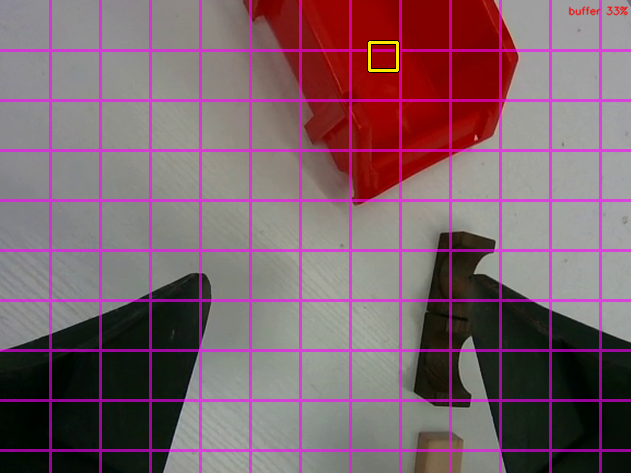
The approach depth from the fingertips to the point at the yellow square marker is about 8.9 inches.
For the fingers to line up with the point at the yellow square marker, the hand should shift 1.1 inches to the right.
